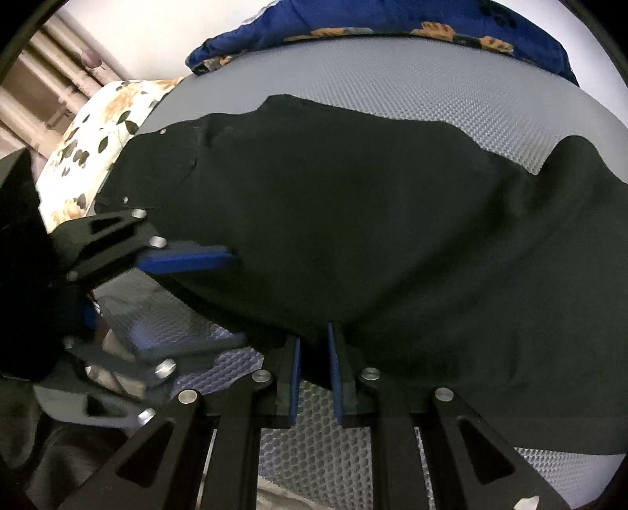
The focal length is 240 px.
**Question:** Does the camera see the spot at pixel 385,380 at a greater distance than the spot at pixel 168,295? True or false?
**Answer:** False.

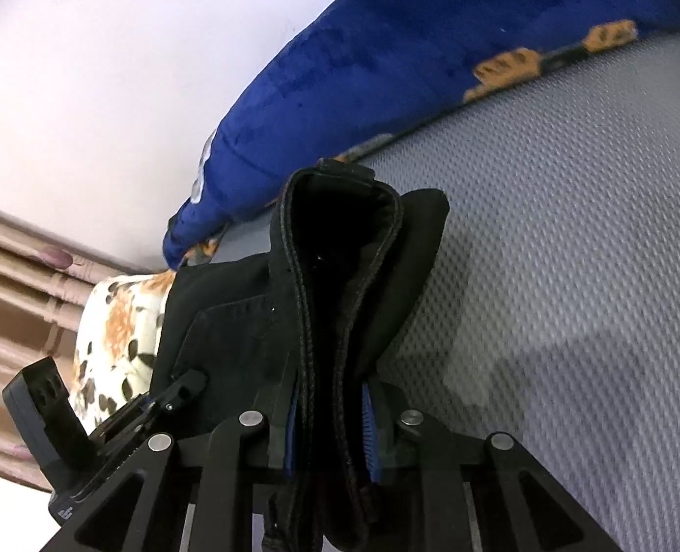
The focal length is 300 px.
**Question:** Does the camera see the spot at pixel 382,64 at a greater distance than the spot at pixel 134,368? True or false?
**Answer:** False.

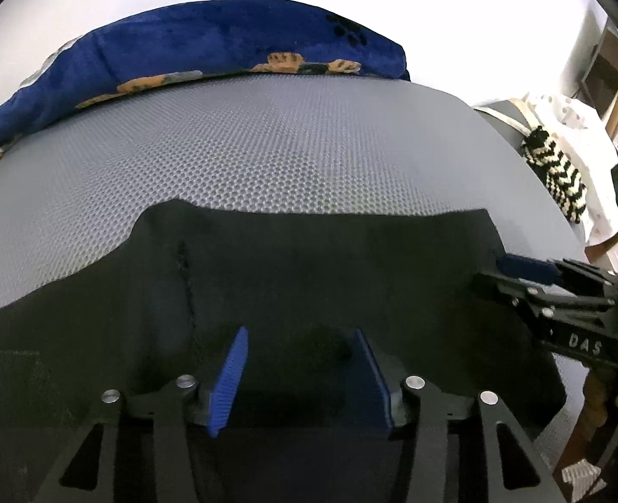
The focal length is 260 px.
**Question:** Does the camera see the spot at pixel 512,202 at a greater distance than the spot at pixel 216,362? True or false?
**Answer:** True.

